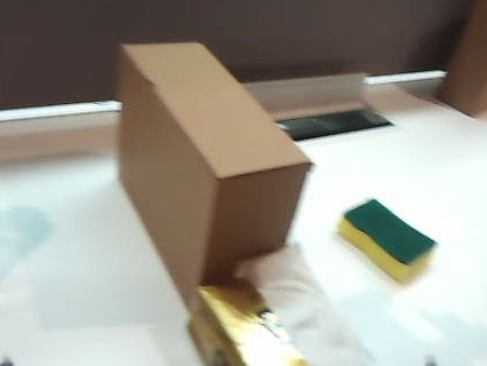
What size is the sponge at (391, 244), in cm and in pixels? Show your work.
Physical size ≈ 11.0 cm
Endpoints: (347, 212), (424, 267)
Size in pixels = √((424 - 347)² + (267 - 212)²) = 95 px
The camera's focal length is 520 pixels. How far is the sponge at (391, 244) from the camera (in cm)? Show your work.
Depth = focal length × physical size / size in pixels = 520 × 11.0 / 95 = 60.2 cm
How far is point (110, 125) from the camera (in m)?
0.728
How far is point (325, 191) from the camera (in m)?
0.712
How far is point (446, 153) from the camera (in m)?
0.885
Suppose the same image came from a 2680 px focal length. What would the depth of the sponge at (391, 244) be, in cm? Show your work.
Depth = focal length × physical size / size in pixels = 2680 × 11.0 / 95 = 310.3 cm
